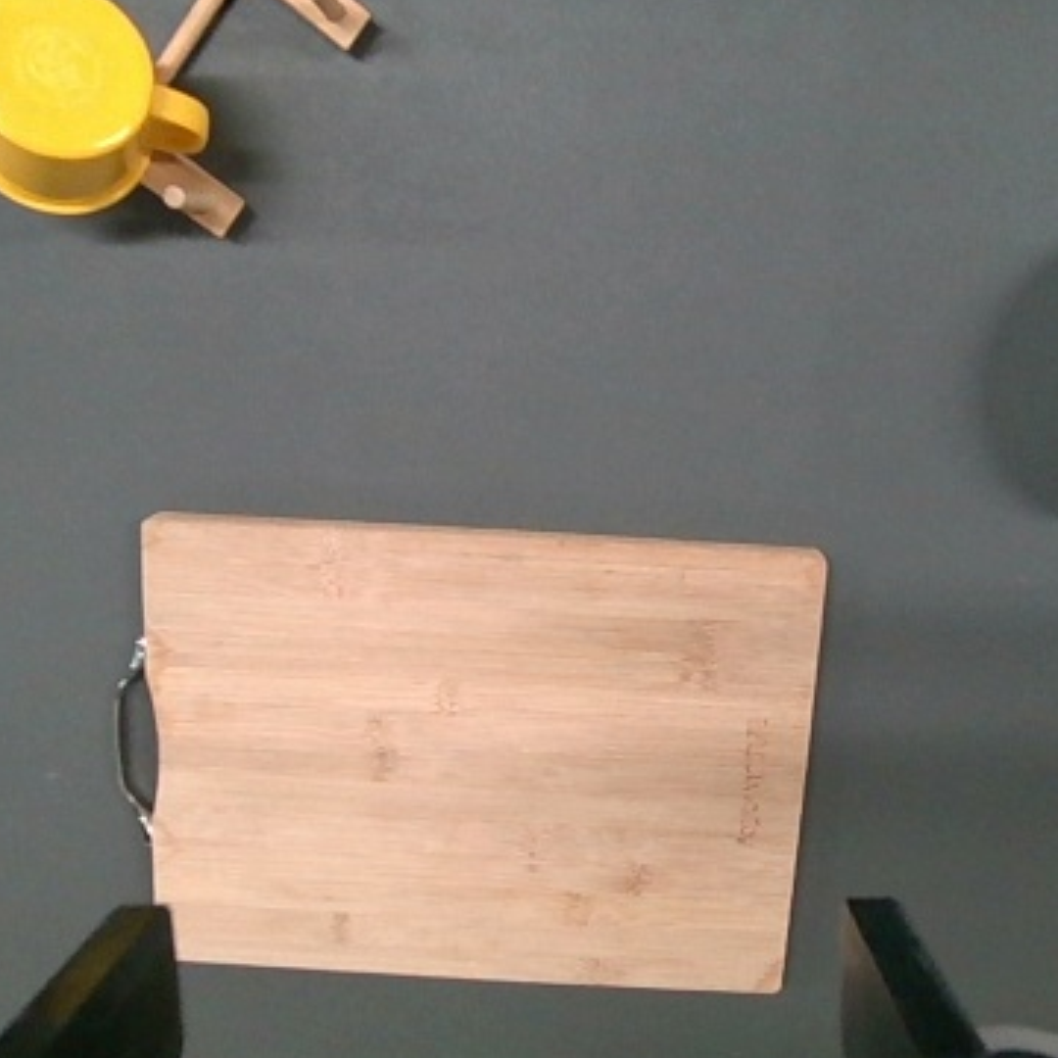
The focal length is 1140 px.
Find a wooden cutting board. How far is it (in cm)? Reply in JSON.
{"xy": [462, 753], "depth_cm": 57.1}
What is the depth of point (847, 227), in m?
0.527
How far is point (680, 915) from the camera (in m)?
0.590
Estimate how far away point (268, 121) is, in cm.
51.8
